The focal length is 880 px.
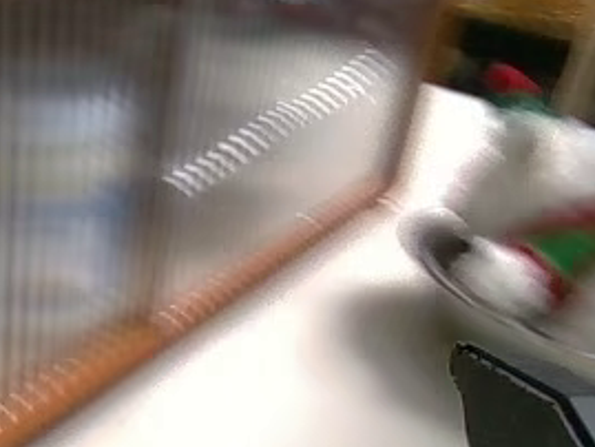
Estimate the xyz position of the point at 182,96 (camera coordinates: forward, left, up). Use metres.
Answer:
(0.318, 0.042, 0.045)

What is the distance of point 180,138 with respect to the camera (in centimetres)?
32.6

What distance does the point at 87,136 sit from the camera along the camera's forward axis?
28.0 cm

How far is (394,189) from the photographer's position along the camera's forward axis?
556mm

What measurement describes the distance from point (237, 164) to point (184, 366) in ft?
0.289

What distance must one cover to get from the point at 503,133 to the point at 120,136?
21.0 cm

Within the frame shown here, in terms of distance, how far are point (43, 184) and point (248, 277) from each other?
0.157 m

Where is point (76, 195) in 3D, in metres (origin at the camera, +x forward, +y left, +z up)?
(0.284, 0.073, 0.009)

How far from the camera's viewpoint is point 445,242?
450mm

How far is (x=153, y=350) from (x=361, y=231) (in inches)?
8.42

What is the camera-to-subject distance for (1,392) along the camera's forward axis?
27.9 centimetres

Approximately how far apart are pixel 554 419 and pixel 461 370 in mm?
27

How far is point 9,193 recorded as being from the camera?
25.6cm

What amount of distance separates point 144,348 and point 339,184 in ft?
0.561

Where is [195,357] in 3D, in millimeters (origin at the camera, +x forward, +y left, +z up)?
(378, 44, -58)

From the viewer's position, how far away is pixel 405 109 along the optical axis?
52.1 centimetres

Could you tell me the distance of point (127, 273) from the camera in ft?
1.066

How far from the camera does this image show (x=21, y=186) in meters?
0.259
